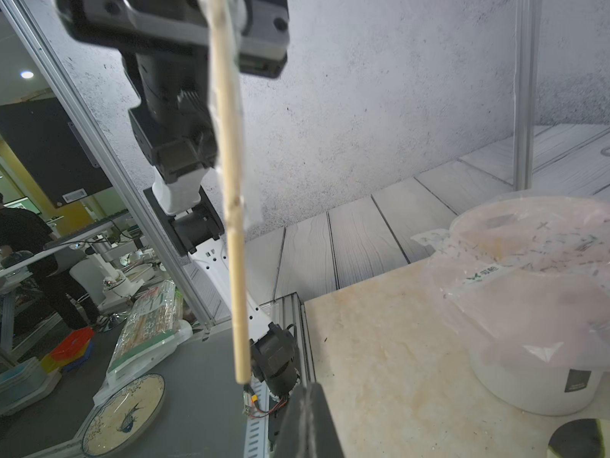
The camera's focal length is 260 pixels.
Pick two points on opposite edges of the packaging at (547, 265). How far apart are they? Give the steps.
True size ≈ 22.1 cm
Edge pixels: (542, 367), (551, 196)
Size in the image = √((551 − 542)² + (367 − 196)²) = 171 px
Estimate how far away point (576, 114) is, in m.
0.592
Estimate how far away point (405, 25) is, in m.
0.562
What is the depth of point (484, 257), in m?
0.308
